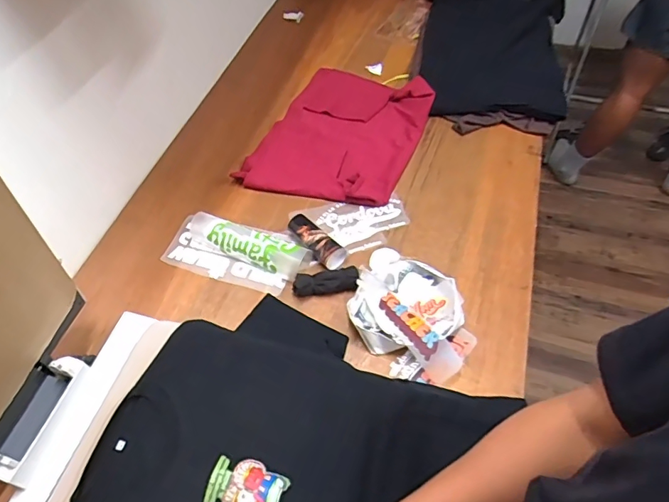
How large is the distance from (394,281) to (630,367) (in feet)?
1.756

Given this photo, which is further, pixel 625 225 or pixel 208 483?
pixel 625 225

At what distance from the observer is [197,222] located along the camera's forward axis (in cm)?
100.1

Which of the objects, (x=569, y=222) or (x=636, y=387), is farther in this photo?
(x=569, y=222)

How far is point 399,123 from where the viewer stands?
1.232 metres

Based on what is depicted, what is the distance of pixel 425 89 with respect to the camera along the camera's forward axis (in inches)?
49.50

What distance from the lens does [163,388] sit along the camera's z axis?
0.701 metres

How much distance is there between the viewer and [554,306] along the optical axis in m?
1.816

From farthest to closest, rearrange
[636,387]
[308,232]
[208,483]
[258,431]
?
[308,232], [258,431], [208,483], [636,387]

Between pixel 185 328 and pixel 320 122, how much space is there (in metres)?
0.694

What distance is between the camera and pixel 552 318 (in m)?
1.800

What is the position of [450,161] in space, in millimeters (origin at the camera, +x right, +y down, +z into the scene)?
(275, -216, 1161)

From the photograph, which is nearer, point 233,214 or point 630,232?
point 233,214

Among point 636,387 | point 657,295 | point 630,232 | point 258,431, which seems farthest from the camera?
point 630,232

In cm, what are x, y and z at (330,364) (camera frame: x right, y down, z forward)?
(-0.7, 18.0, 75.0)

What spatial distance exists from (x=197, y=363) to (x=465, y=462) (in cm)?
42.0

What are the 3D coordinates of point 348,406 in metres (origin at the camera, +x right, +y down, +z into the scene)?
(0.020, 0.232, 0.707)

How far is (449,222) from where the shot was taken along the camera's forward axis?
104.9cm

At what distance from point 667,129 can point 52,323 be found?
2735 millimetres

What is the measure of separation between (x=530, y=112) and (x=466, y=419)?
82.1 cm

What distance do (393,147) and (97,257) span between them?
0.748 metres

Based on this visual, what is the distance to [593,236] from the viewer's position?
2.056m

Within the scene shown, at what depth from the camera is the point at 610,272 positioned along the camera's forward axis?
1944 millimetres
